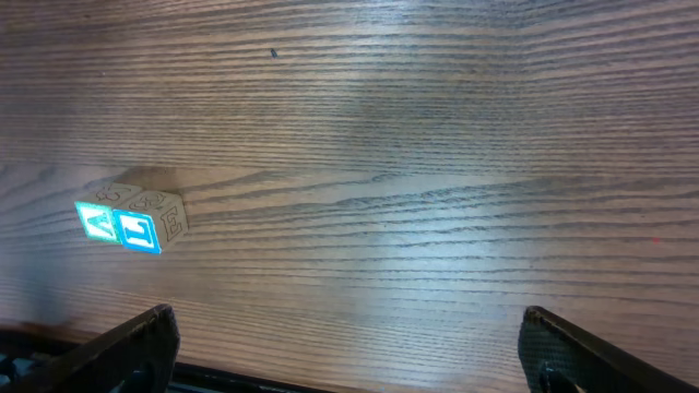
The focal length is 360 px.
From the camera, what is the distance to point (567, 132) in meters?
0.168

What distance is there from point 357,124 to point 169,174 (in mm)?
137

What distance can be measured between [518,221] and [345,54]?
12.8 cm

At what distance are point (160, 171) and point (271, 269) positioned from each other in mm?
102

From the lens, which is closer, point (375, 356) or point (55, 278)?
point (375, 356)

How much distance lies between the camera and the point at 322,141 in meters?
0.201

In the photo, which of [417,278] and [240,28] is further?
[417,278]

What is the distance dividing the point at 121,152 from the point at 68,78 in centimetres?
5.5

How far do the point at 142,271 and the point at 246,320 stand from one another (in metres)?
0.097

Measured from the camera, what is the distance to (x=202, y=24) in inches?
7.42

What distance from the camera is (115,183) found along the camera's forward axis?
10.10 inches

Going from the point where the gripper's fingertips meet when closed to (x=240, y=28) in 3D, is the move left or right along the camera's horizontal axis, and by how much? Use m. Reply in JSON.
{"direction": "left", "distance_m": 0.055}

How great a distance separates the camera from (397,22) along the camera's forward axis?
0.165m

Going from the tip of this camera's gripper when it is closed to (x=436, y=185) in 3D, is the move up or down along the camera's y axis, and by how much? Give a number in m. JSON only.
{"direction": "up", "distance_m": 0.040}

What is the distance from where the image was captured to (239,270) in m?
0.264

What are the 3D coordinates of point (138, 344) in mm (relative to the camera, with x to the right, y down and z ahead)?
(-46, 33, 78)

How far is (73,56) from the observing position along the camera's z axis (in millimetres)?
218

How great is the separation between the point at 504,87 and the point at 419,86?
0.128 ft

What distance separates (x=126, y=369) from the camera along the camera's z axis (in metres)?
0.074

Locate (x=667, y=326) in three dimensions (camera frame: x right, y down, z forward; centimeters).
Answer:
(18.2, 7.5, 19.9)

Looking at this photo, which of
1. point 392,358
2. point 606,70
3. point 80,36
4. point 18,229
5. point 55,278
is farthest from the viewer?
point 55,278

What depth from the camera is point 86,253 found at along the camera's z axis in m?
0.302

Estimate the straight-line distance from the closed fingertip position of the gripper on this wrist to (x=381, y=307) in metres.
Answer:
0.158

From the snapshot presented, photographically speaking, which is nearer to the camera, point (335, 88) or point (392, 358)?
point (335, 88)

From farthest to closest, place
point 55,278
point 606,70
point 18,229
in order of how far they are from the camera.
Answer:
point 55,278 → point 18,229 → point 606,70

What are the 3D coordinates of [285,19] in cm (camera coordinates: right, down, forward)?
(-3.0, -8.8, 17.7)

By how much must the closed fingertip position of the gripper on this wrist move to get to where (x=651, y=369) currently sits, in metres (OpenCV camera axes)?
(0.053, -0.004, -0.033)
